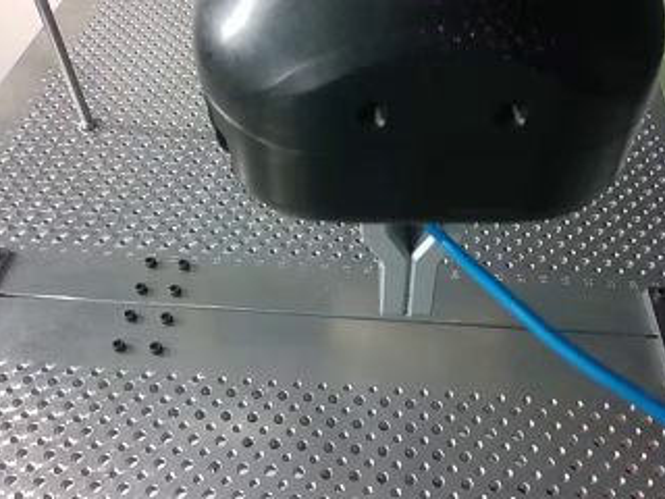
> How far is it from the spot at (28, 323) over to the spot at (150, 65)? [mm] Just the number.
392
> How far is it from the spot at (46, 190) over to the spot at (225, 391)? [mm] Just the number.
309
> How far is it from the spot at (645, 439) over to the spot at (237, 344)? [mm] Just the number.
325
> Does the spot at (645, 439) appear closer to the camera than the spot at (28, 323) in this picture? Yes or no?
yes
